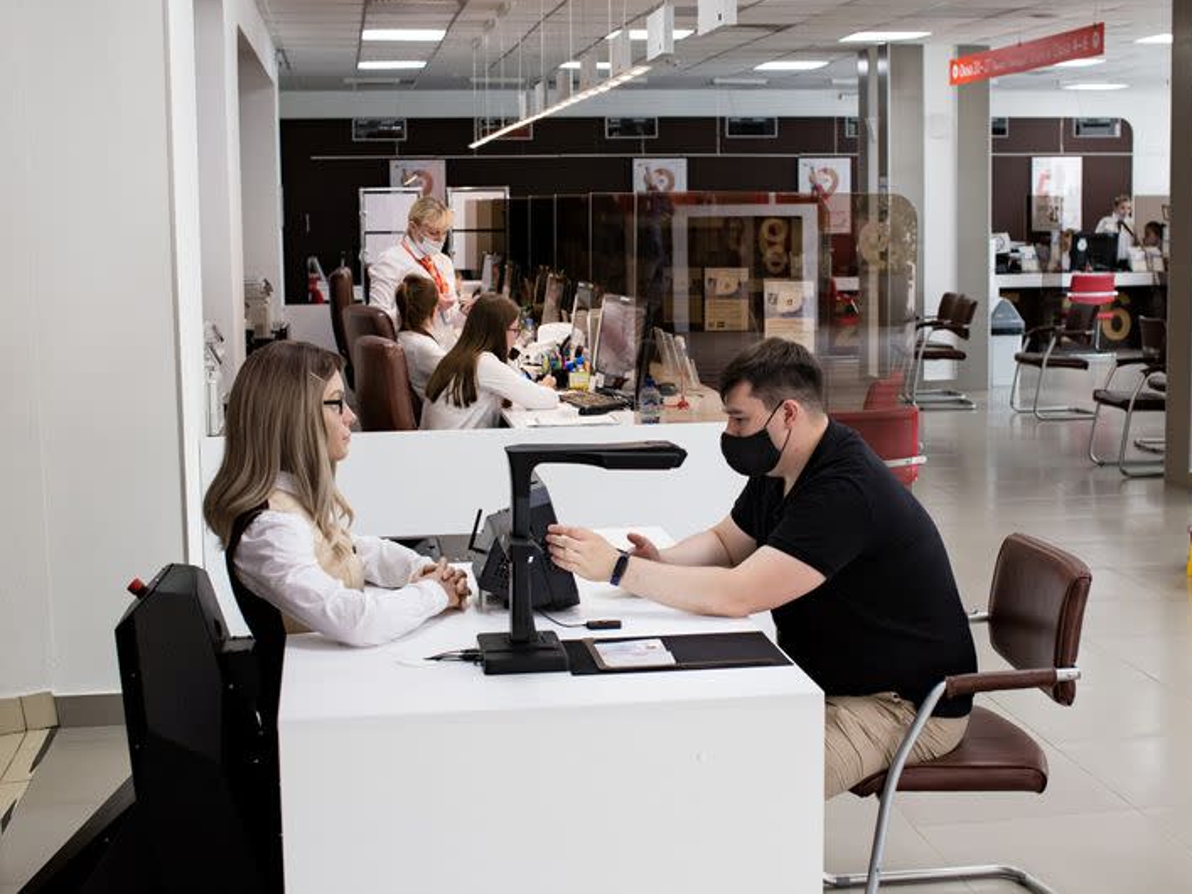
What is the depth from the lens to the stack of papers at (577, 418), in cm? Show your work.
Edge pixels: (525, 423), (619, 420)
Real size across the line of sight ≈ 35.3 cm
Size in pixels = √((619 − 525)² + (423 − 420)²) = 94 px
Focal length ≈ 1660 px
Distance from the camera = focal length × real size / size in pixels = 1660 × 35.3 / 94 = 623.4 cm
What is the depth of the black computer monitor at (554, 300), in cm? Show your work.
Edge pixels: (554, 271), (549, 323)
Real size across the line of sight ≈ 30.2 cm
Size in pixels = √((554 − 549)² + (323 − 271)²) = 52 px
Distance from the camera = focal length × real size / size in pixels = 1660 × 30.2 / 52 = 964.1 cm
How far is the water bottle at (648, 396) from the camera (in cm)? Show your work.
Edge pixels: (650, 375), (650, 423)
Real size across the line of sight ≈ 17.9 cm
Size in pixels = 423 − 375 = 48 px
Distance from the camera = focal length × real size / size in pixels = 1660 × 17.9 / 48 = 619.0 cm
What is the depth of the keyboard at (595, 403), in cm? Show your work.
Edge pixels: (560, 402), (631, 402)
Real size across the line of sight ≈ 28.9 cm
Size in pixels = 631 − 560 = 71 px
Distance from the camera = focal length × real size / size in pixels = 1660 × 28.9 / 71 = 675.7 cm
